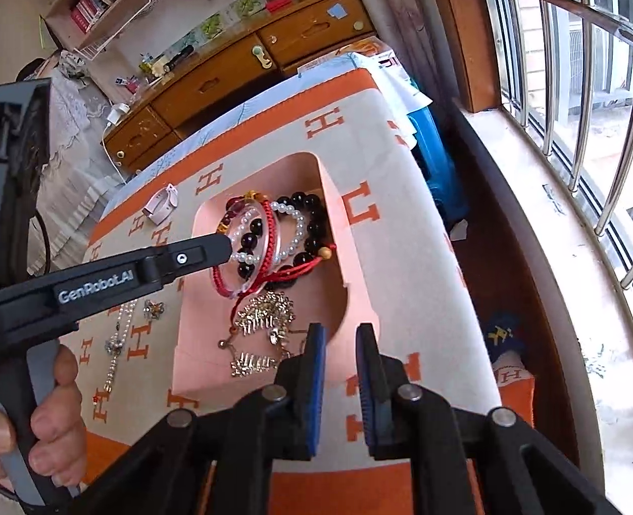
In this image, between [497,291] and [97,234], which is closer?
[97,234]

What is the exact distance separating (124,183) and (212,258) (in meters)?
1.437

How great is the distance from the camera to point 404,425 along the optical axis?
7.0 centimetres

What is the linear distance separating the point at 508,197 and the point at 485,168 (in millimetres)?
170

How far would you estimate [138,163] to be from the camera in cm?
116.3

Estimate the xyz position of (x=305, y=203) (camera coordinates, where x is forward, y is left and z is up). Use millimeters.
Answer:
(257, 9, 45)

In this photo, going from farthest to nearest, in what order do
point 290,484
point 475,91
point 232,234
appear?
point 475,91 > point 232,234 > point 290,484

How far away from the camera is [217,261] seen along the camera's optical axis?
0.179 meters

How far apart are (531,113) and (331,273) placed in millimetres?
725

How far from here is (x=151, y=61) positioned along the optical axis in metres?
1.179

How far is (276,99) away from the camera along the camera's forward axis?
44.9cm

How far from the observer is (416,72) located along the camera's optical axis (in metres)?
0.878

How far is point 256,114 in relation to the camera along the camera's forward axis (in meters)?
0.444

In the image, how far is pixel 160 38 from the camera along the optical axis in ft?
3.694

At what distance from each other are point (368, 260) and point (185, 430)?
0.172 metres

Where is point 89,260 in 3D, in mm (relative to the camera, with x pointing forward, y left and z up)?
(523, 480, -8)

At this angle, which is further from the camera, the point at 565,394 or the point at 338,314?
the point at 565,394

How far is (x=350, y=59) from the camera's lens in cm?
42.2

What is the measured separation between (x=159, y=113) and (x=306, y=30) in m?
0.632

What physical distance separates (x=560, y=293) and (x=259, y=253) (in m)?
0.508

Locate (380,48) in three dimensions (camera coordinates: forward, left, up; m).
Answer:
(0.630, -0.151, 0.521)

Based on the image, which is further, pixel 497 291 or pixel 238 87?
pixel 238 87

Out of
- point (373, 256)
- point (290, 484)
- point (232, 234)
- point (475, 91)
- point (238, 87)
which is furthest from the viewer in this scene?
point (238, 87)
